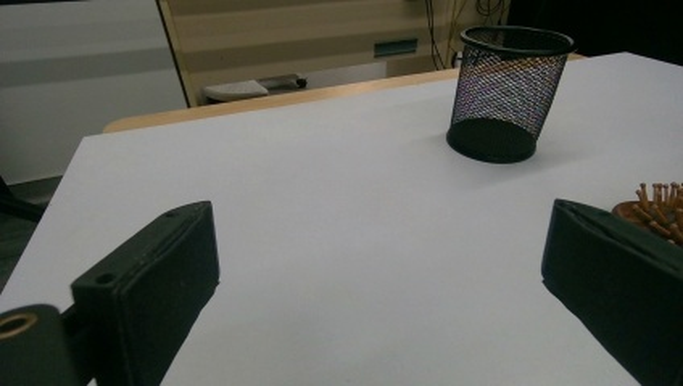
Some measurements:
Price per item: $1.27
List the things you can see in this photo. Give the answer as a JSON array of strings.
["black mesh holder", "wooden hairbrush", "white tabletop", "dark gripper fingers", "cables"]

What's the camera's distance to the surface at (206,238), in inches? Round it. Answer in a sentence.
It's about 3 in away.

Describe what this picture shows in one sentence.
A robot gripper's two dark fingers reach over a white table that has a black mesh holder and a partly visible wooden brush on it.

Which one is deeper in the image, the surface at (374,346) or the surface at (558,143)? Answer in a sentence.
I think the surface at (558,143).

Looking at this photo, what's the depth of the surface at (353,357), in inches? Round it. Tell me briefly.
About 7 in from the camera.

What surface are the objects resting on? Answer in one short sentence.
They are resting on a white tabletop.

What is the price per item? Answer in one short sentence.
The price per item is $1.27.

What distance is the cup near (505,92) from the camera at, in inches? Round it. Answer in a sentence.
The camera is 11 in from the cup near (505,92).

